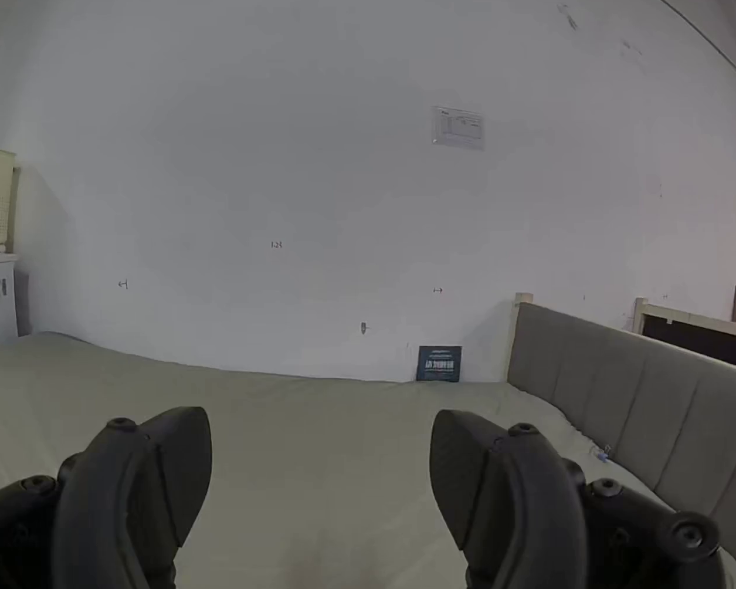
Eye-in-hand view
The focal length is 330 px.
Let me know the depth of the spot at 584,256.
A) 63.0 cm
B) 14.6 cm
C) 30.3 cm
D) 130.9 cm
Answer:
D)
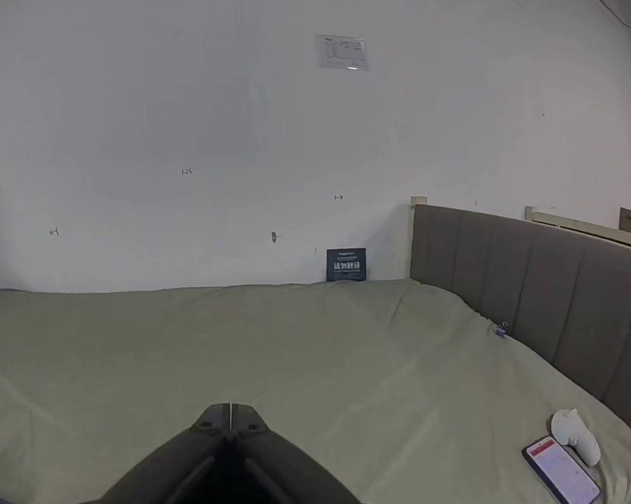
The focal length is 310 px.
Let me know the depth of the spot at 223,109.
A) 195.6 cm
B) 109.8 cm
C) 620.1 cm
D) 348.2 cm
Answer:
B)
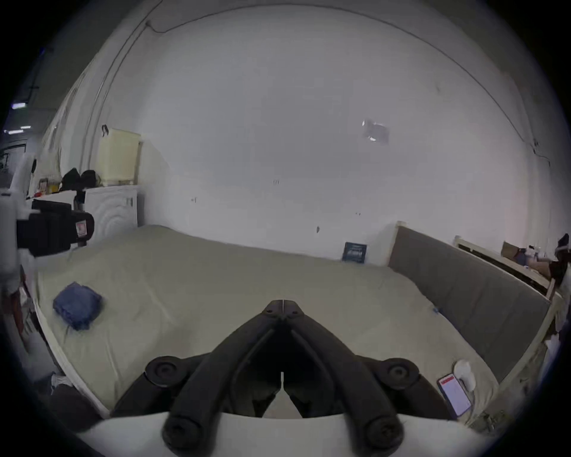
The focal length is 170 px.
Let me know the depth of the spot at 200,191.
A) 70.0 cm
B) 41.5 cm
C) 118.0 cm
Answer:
C)
